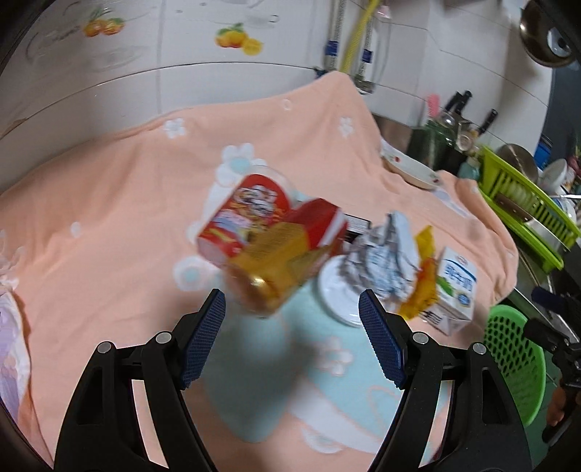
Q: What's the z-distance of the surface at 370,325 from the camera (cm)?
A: 9.6 cm
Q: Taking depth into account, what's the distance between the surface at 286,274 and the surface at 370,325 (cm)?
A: 10.2 cm
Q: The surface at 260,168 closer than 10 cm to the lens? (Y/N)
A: N
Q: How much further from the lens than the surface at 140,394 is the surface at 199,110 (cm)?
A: 18.2 cm
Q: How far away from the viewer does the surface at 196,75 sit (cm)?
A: 27.5 cm
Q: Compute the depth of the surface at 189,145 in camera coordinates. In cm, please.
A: 30.7 cm
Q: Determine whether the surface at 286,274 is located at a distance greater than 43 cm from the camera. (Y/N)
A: N
